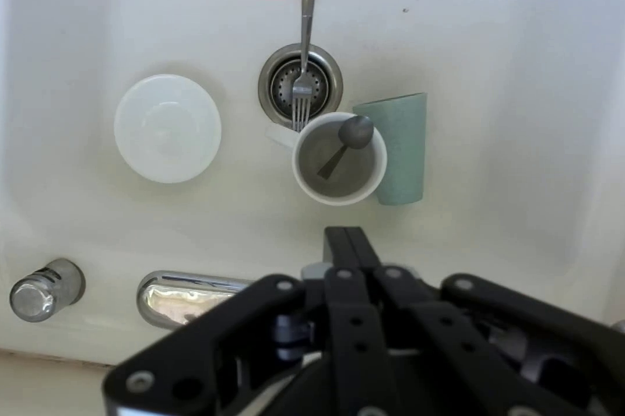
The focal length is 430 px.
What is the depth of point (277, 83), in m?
0.583
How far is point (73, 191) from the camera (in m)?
0.496
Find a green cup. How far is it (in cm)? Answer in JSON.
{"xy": [396, 113], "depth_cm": 49.4}
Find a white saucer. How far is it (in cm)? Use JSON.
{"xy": [168, 120], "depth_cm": 56.2}
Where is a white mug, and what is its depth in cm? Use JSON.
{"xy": [360, 193], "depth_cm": 45.1}
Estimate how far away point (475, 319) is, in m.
0.112
